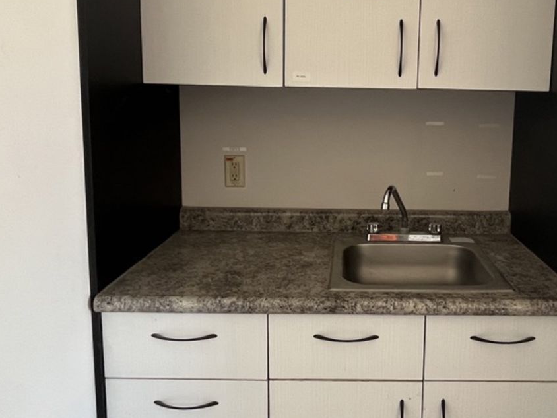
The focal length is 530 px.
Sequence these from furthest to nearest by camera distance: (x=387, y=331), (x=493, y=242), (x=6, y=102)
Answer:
(x=493, y=242), (x=387, y=331), (x=6, y=102)

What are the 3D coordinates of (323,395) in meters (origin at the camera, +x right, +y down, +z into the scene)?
(0.13, 0.47, 1.41)

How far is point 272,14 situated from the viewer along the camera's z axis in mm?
1503

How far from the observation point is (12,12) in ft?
3.32

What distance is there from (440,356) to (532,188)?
2.15 ft

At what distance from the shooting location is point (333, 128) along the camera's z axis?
1.90 m

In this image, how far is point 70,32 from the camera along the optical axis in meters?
1.23

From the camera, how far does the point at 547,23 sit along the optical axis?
1.41 m

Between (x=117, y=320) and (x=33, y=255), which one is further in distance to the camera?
(x=117, y=320)

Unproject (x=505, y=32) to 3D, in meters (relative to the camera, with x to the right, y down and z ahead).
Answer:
(0.66, -0.52, 1.43)

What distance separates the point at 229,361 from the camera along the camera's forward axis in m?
1.41

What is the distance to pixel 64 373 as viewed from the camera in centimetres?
130

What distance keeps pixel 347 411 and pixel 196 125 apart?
109cm

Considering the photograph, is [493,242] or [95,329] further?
[493,242]

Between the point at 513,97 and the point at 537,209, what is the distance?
449 millimetres

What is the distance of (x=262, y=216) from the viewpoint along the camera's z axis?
1953 mm

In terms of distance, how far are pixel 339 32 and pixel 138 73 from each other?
59cm

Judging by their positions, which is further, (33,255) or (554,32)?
(554,32)

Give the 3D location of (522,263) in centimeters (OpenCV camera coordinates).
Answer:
(75, 16, 155)

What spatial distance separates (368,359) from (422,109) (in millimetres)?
922

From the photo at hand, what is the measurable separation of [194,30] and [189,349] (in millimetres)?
873

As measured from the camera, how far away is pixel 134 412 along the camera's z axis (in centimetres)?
147

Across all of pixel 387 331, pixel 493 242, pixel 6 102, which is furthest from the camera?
pixel 493 242
